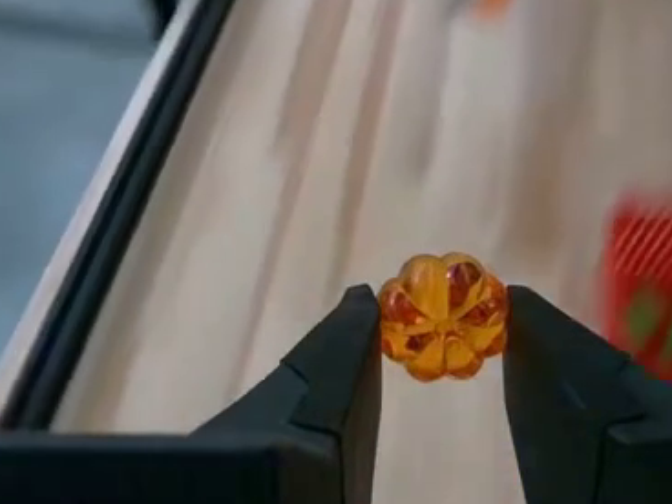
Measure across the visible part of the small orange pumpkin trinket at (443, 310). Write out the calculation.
True size ≈ 2.1 cm
Opposite edges: (440, 256), (447, 377)
Size in the image = √((447 − 440)² + (377 − 256)²) = 121 px
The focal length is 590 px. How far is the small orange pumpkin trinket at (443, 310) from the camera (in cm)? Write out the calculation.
Depth = focal length × true size ÷ size in the image = 590 × 2.1 ÷ 121 = 10.2 cm
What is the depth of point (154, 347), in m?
0.35
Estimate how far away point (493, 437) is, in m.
0.33
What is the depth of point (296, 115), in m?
0.44
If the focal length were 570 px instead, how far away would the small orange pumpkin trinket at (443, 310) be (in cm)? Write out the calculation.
Depth = focal length × true size ÷ size in the image = 570 × 2.1 ÷ 121 = 9.9 cm
